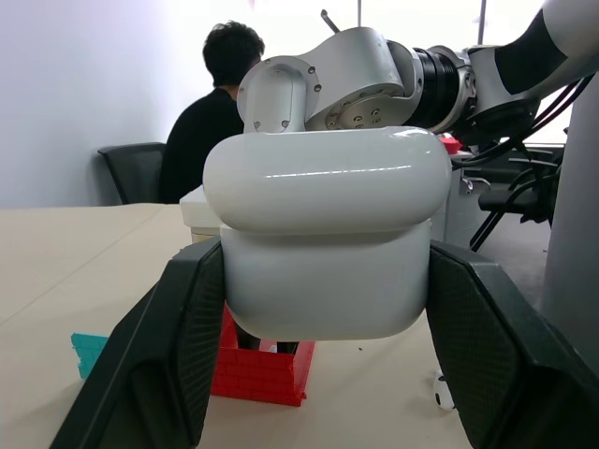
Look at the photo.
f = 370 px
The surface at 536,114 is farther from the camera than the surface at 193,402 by 232 mm.
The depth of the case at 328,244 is 84 mm.
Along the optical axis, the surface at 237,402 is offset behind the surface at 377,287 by 184 mm.
